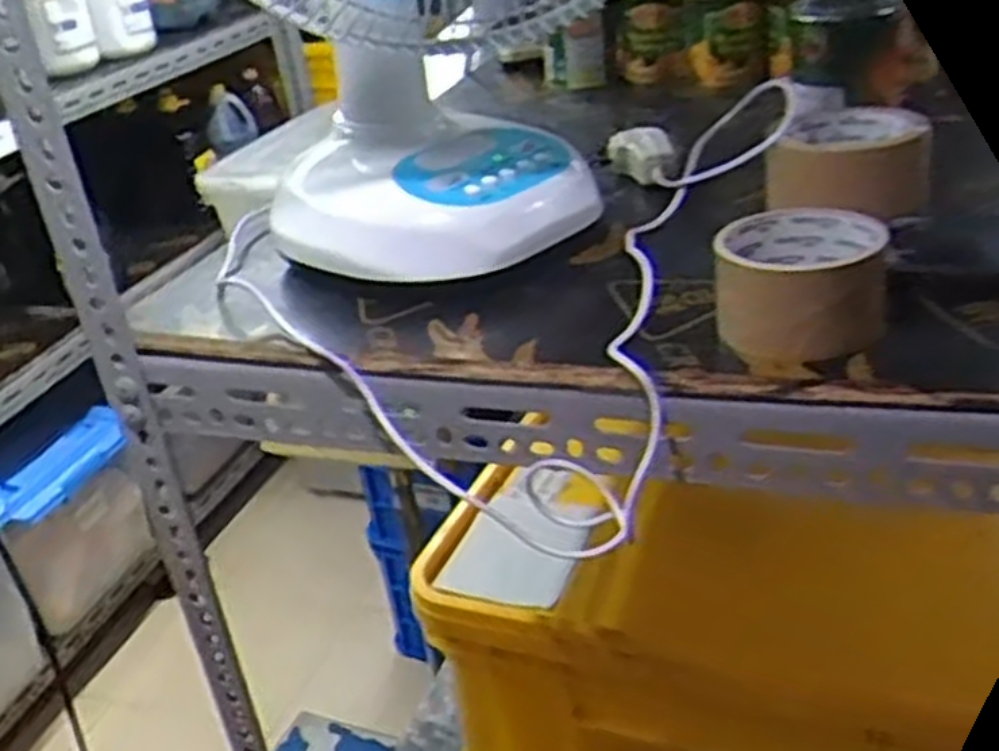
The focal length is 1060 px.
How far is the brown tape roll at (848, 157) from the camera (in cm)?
66.4
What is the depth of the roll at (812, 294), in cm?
52.8
